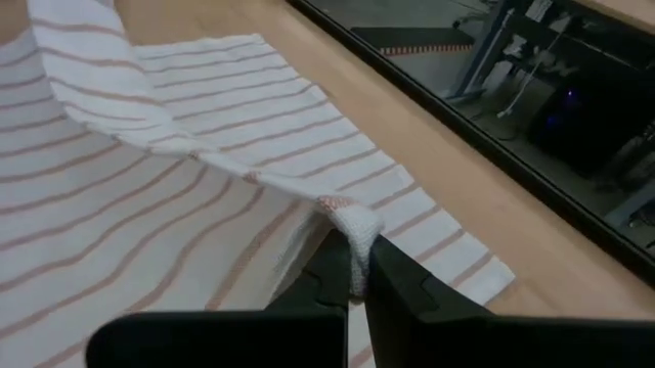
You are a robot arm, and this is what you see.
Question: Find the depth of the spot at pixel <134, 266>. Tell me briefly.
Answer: Roughly 0.23 m.

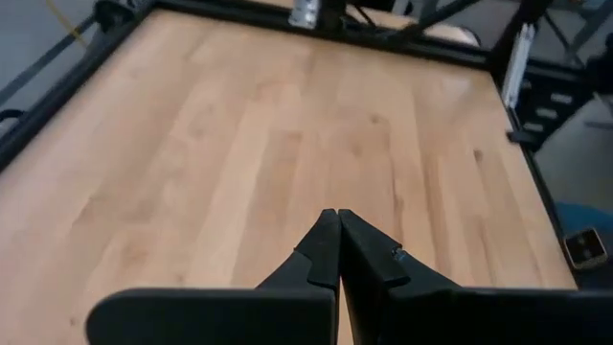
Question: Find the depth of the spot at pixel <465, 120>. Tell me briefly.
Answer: Roughly 0.56 m.

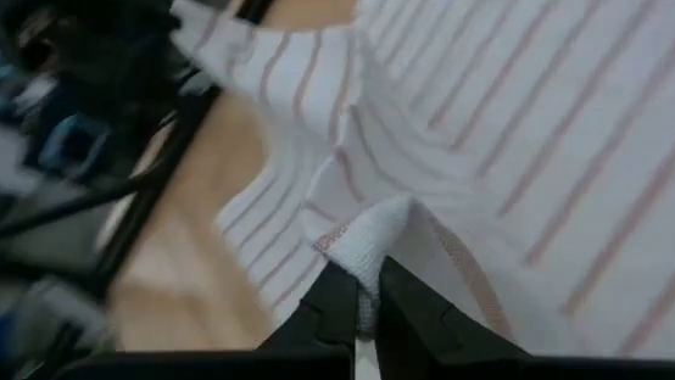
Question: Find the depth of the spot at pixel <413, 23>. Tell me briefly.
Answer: Roughly 0.39 m.

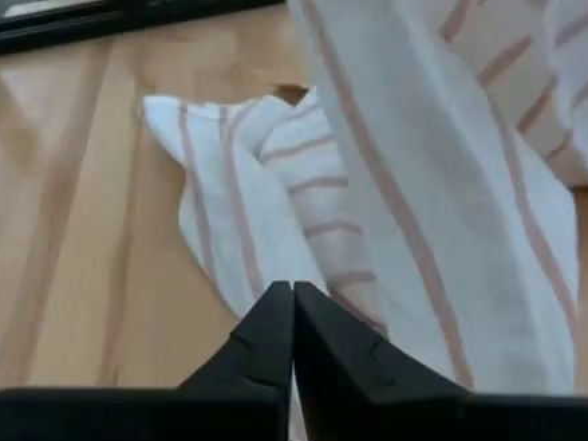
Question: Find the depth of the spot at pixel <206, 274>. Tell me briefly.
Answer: Roughly 0.25 m.

